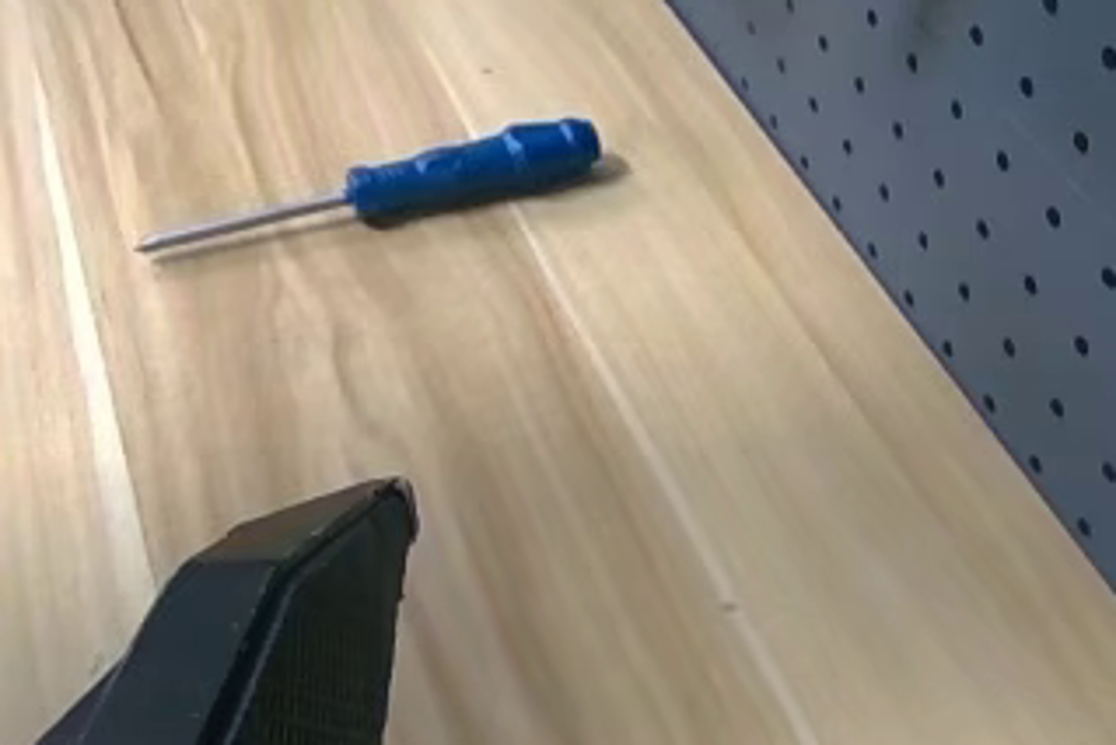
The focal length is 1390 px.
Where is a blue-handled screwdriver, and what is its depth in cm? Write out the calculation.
Position in the image: (530, 155)
Edges: (137, 245), (598, 142)
Size in pixels = √((598 - 137)² + (245 - 142)²) = 472 px
True size ≈ 15.3 cm
Distance = focal length × true size / size in pixels = 1390 × 15.3 / 472 = 45.1 cm
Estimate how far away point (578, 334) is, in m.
0.430
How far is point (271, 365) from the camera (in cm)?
41.3
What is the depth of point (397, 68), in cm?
51.9
